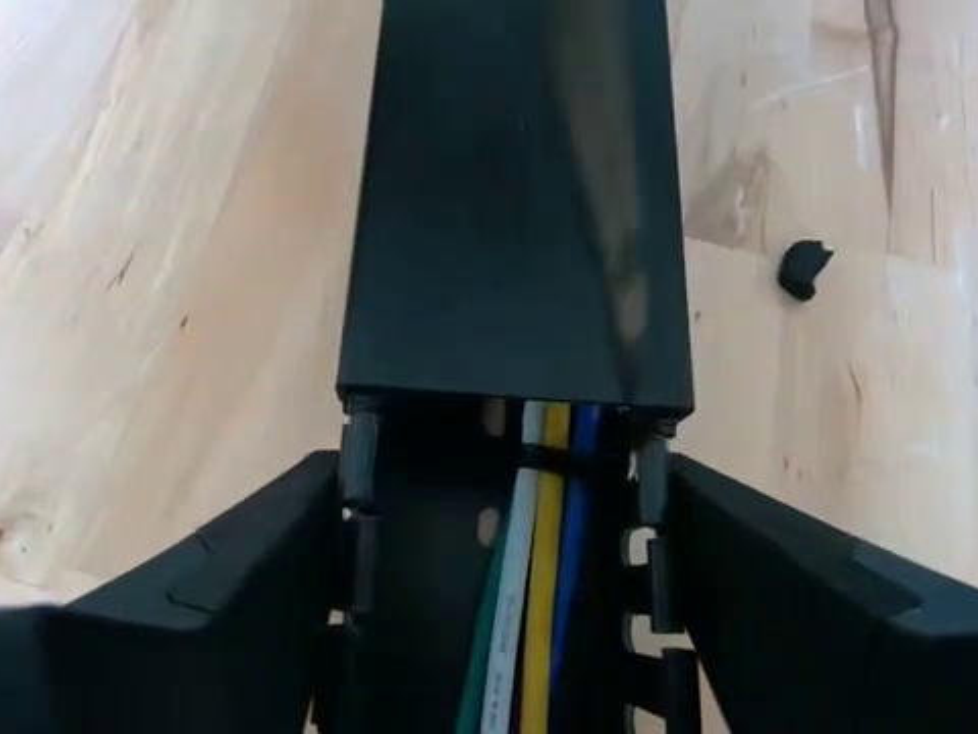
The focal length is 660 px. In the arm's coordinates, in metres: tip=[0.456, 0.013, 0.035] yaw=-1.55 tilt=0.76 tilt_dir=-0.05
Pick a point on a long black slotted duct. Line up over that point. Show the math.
Long black slotted duct: at (514, 204)
Spot straight below the gripper: (506, 489)
Gap right in the image ≈ -0.002 m
Gap up in the image ≈ 0.034 m
Image right, in the arm's axes = (cos(yaw), sin(yaw)) = (cos(-1.55), sin(-1.55)) = (0.021, -1.000)
Image up, in the arm's axes = (-sin(yaw), cos(yaw)) = (1.000, 0.021)
Move = gap right × image right + gap up × image up = -0.002 × (0.021, -1.000) + 0.034 × (1.000, 0.021) = (0.034, 0.003) m
Goal = tip + move = (0.456, 0.013) + (0.034, 0.003) = (0.490, 0.016) m
Distance to move = √(0.034² + 0.003²) = 0.034 m
Lined up to begin with (within 0.02 m)? 0.034 ≥ 0.02, so no
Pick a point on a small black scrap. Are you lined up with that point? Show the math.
Small black scrap: at (801, 266)
Spot straight below the gripper: (506, 489)
Gap right in the image ≈ 0.073 m
Gap up in the image ≈ 0.056 m
Image right, in the arm's axes = (cos(yaw), sin(yaw)) = (cos(-1.55), sin(-1.55)) = (0.021, -1.000)
Image up, in the arm's axes = (-sin(yaw), cos(yaw)) = (1.000, 0.021)
Move = gap right × image right + gap up × image up = 0.073 × (0.021, -1.000) + 0.056 × (1.000, 0.021) = (0.058, -0.072) m
Goal = tip + move = (0.456, 0.013) + (0.058, -0.072) = (0.514, -0.059) m
Distance to move = √(0.058² + (-0.072)²) = 0.092 m
Lined up (within 0.02 m)? 0.092 ≥ 0.02, so no
